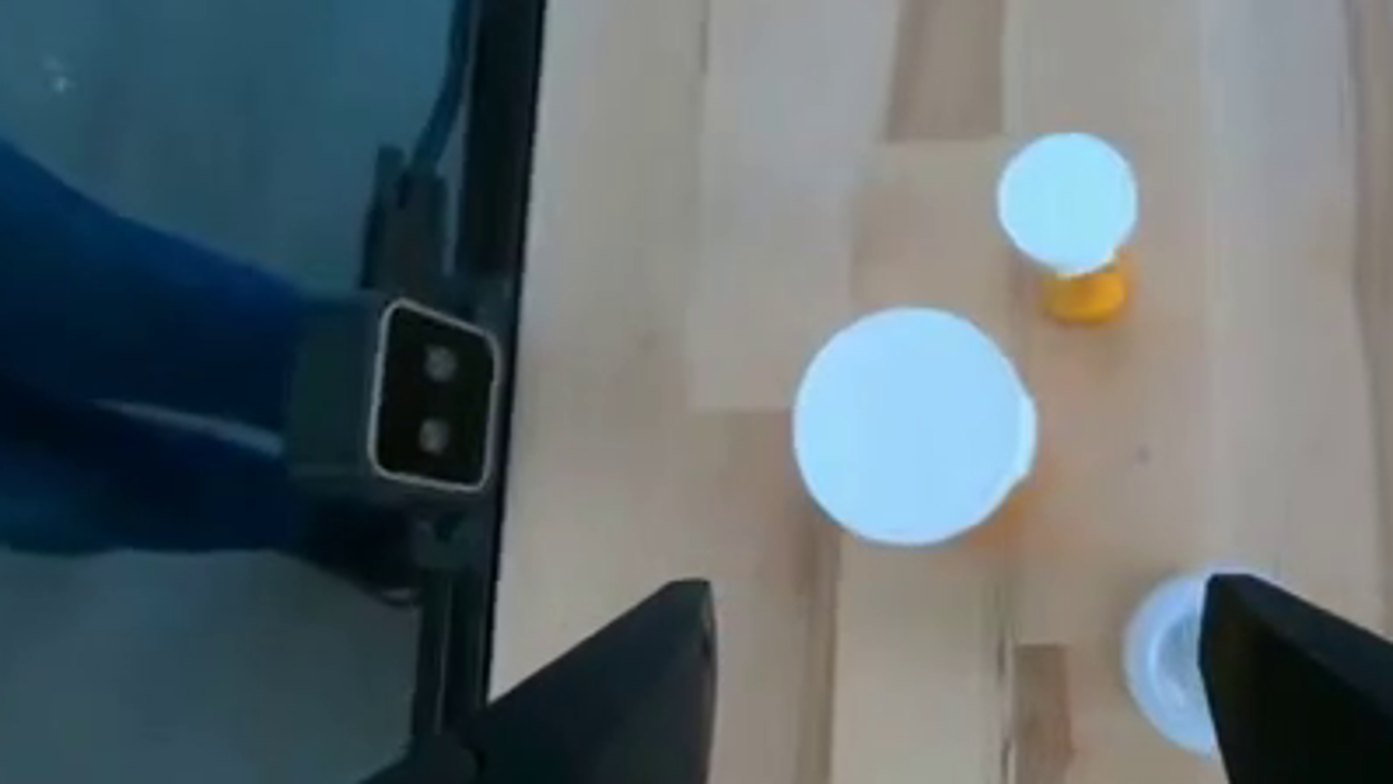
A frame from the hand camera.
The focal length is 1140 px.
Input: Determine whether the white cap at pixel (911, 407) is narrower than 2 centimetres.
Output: Nope.
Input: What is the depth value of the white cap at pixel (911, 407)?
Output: About 20.8 centimetres from the camera.
